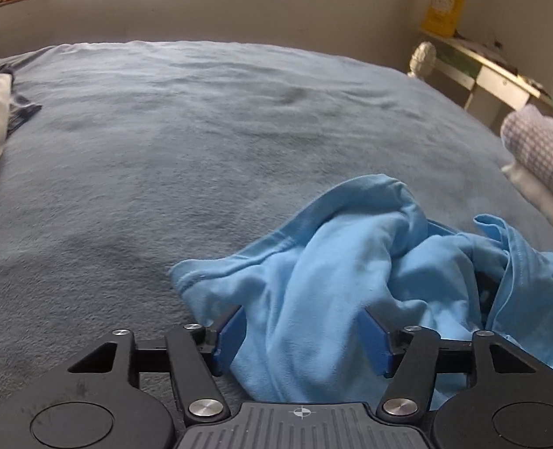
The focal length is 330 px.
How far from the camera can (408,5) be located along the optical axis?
126.9cm

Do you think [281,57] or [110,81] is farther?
[281,57]

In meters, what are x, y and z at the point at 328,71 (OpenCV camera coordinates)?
(0.109, -0.339, 0.666)

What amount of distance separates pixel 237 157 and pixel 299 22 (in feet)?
4.132

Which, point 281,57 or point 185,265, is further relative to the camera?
point 281,57

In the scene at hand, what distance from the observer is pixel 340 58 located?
81.4 cm

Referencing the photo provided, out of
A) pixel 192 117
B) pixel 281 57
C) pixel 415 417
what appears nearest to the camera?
pixel 415 417

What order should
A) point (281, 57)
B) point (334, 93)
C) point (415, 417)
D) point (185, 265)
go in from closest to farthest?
point (415, 417)
point (185, 265)
point (334, 93)
point (281, 57)

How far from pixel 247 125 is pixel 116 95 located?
0.204 m

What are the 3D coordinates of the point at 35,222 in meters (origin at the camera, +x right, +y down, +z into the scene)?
(-0.198, -0.004, 0.216)

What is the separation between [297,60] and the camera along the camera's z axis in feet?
2.282

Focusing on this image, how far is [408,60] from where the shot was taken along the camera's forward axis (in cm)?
147.8

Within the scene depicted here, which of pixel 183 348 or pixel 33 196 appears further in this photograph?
pixel 33 196

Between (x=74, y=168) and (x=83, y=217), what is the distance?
0.077m

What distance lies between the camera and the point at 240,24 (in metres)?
1.220

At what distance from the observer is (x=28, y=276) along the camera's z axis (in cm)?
18.0

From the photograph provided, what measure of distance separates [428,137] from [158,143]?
43.1 centimetres

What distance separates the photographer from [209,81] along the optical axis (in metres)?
0.492

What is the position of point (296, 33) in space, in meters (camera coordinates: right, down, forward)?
(0.072, -0.861, 1.302)

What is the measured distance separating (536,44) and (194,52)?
162.3 cm

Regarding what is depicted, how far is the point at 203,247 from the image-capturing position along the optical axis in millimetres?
234

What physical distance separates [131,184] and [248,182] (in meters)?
0.108

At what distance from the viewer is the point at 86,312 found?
6.92 inches
